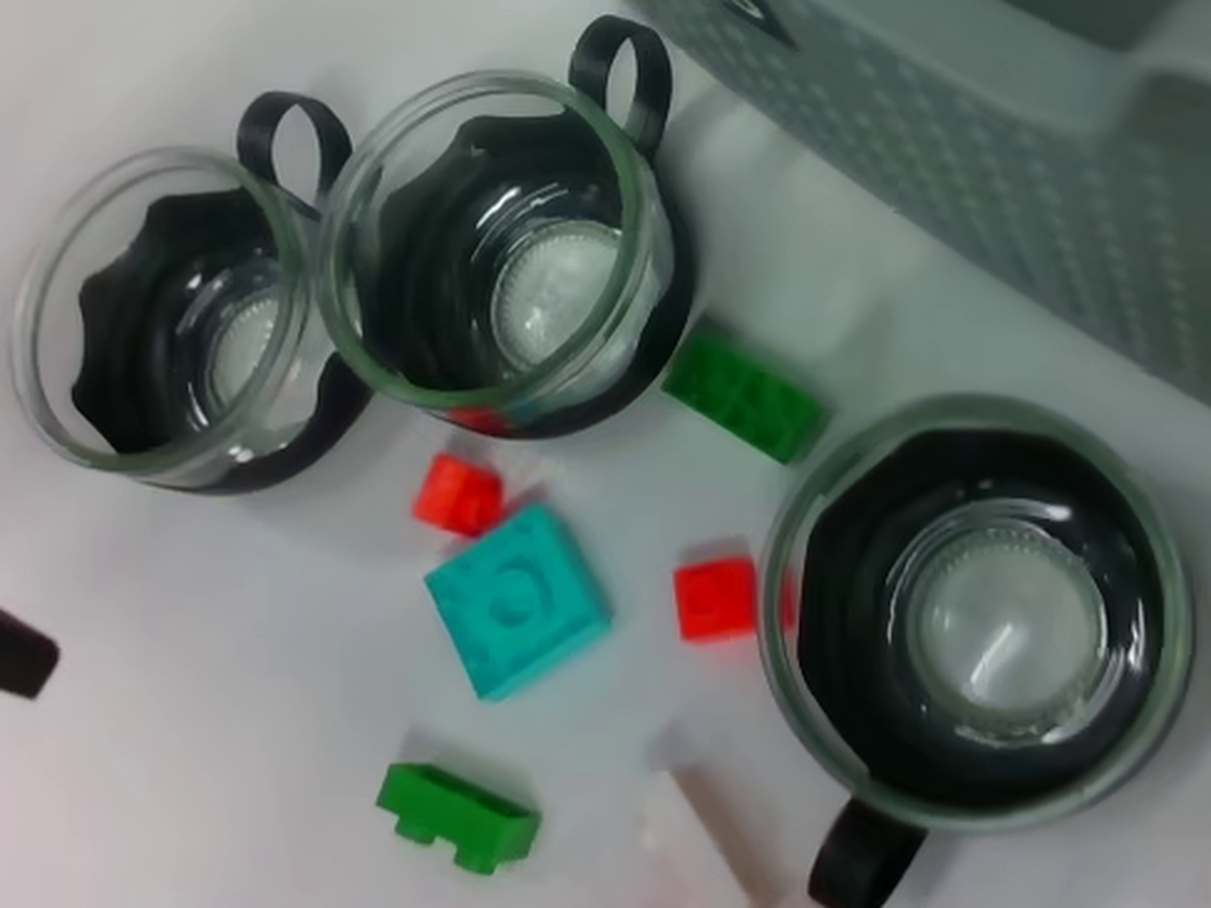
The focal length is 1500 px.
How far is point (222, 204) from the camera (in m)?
0.355
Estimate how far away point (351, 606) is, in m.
0.347
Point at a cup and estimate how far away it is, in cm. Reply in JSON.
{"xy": [976, 666], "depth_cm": 30.0}
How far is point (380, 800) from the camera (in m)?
0.320
